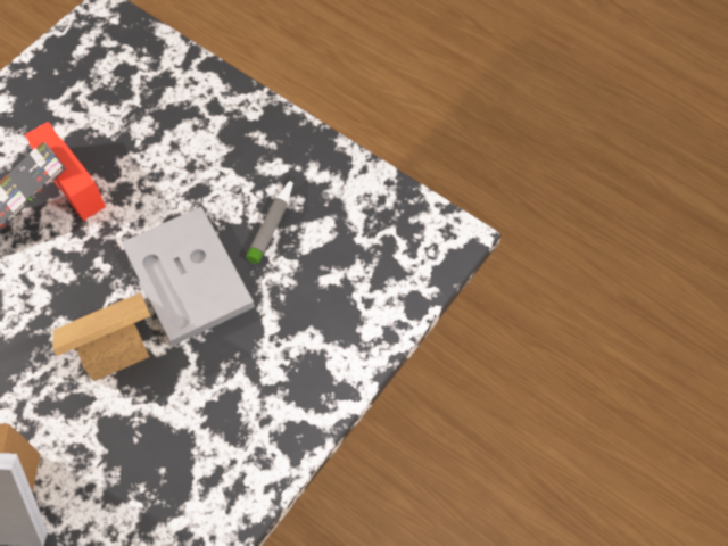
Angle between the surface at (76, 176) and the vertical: 90°
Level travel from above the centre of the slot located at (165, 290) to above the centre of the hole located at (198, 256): 59 millimetres
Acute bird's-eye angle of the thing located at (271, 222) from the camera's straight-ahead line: 21°
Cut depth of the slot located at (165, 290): 8 millimetres
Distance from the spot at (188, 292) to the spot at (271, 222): 138 millimetres
